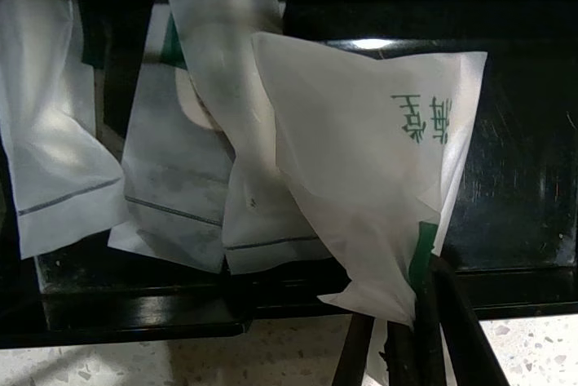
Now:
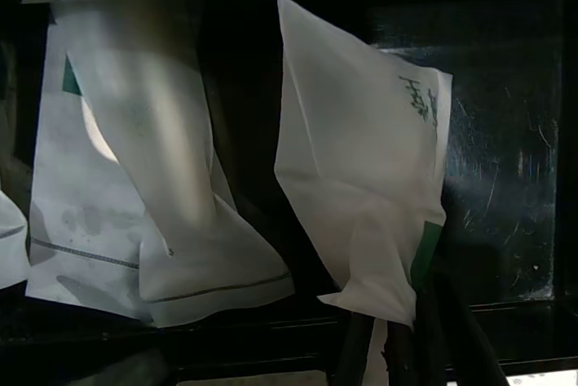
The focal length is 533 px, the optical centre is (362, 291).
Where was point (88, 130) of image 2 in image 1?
[179, 97]
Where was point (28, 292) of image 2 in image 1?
[109, 243]
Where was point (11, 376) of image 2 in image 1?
[100, 312]
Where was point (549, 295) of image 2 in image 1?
[572, 262]
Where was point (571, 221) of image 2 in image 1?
out of view
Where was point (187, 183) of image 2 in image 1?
[271, 143]
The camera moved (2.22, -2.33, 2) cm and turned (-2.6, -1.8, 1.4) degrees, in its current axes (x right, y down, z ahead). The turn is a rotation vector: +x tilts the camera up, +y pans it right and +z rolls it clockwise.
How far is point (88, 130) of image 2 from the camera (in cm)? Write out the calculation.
In image 1: (179, 97)
Lens distortion: small
Corrected for the turn = (179, 97) rotated by (2.6, 1.8, -1.4) degrees = (190, 76)
Shift in x = 190 - 88 = 102 px
Pixels from centre = 190 - 362 = -172 px
Depth = (focal length * move right - pixels from centre * move ahead) / shift = (533 * 2.22 - (-172) * 2) / 102 = (1183.26 - (-344)) / 102 = 1527.26 / 102 = 15.0 cm
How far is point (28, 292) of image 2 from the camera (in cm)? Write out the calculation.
In image 1: (109, 243)
Lens distortion: small
Corrected for the turn = (109, 243) rotated by (2.6, 1.8, -1.4) degrees = (127, 225)
Shift in x = 127 - 28 = 99 px
Pixels from centre = 127 - 362 = -235 px
Depth = (focal length * move right - pixels from centre * move ahead) / shift = (533 * 2.22 - (-235) * 2) / 99 = (1183.26 - (-470)) / 99 = 1653.26 / 99 = 16.7 cm
